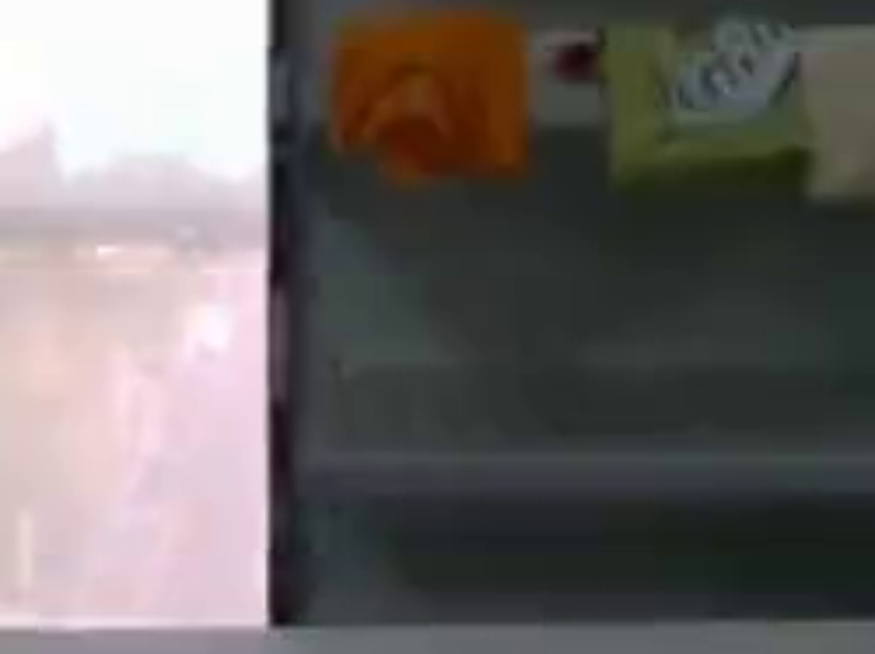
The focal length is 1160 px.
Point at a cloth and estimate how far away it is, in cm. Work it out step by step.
Location: (432, 71)
Edges: (334, 97), (526, 97)
Apparent span = 526 - 334 = 192 px
True span ≈ 18.0 cm
Distance = focal length * true span / apparent span = 1160 * 18.0 / 192 = 108.8 cm
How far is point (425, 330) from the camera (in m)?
1.508
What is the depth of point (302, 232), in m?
1.477
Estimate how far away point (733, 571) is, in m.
1.560
